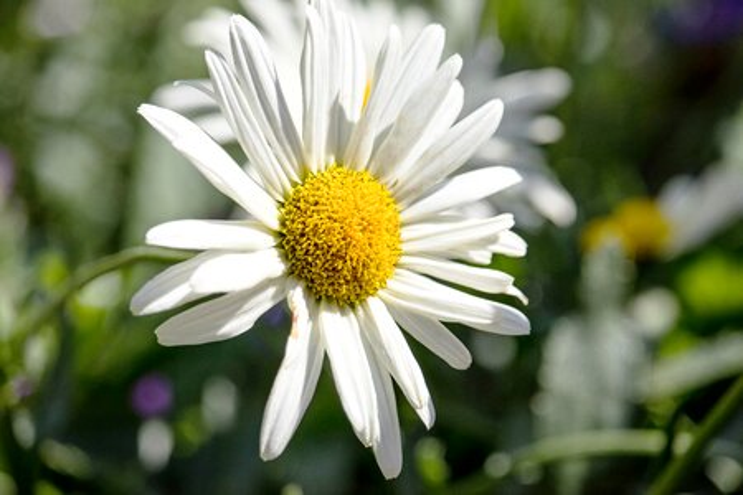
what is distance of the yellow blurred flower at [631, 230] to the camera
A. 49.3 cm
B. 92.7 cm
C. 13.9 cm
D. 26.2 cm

A

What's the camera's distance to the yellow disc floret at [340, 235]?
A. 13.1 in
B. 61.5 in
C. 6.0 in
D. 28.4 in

A

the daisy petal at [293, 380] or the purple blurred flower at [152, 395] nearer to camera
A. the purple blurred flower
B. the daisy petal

B

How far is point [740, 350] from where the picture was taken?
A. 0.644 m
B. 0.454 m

B

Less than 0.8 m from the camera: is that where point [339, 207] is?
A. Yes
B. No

A

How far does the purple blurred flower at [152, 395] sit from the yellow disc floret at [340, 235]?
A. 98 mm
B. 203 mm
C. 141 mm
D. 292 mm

A

